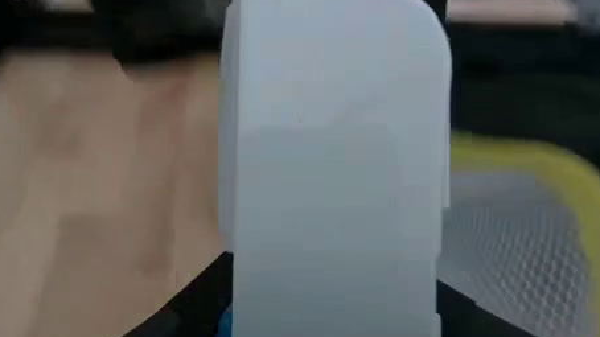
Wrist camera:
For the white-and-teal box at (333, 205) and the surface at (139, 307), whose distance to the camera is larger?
The surface at (139, 307) lies farther out.
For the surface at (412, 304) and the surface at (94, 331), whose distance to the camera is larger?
The surface at (94, 331) lies farther out.
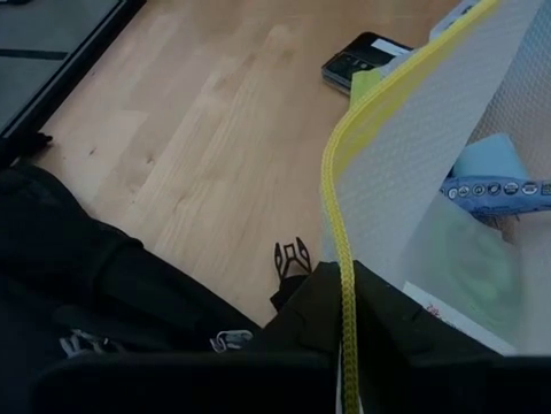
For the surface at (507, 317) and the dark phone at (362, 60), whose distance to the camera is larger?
The dark phone at (362, 60) lies farther out.
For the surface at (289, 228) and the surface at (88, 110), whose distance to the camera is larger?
The surface at (88, 110) lies farther out.
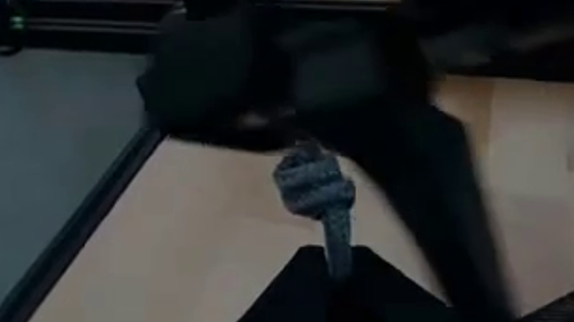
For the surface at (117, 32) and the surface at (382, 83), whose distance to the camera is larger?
The surface at (117, 32) lies farther out.
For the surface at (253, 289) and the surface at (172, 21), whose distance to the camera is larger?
The surface at (172, 21) lies farther out.
